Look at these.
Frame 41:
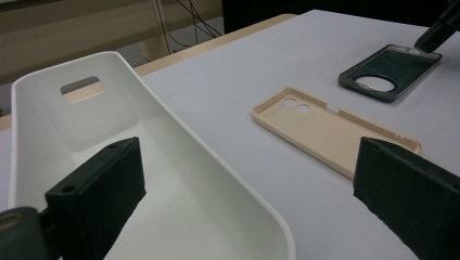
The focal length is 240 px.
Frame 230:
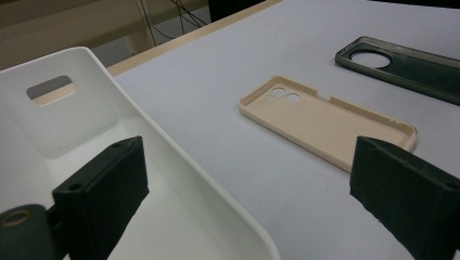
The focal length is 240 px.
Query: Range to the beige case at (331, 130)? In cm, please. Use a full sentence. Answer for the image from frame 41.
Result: The depth of the beige case at (331, 130) is 26.4 centimetres.
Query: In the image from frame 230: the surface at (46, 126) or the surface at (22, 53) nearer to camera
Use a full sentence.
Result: Measured from the camera, the closer of the surface at (46, 126) and the surface at (22, 53) is the surface at (46, 126).
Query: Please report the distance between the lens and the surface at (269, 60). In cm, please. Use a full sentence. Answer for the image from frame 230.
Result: The distance from the camera to the surface at (269, 60) is 36.4 centimetres.
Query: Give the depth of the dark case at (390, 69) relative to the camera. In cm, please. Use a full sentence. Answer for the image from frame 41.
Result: The dark case at (390, 69) lies at roughly 35.2 centimetres from the camera.
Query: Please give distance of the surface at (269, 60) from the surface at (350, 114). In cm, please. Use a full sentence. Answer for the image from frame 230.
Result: As the crow flies, the surface at (269, 60) to the surface at (350, 114) is 16.1 centimetres.
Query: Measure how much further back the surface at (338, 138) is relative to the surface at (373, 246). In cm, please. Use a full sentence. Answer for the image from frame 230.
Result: Compared with the surface at (373, 246), the surface at (338, 138) is farther from the lens by 7.3 centimetres.
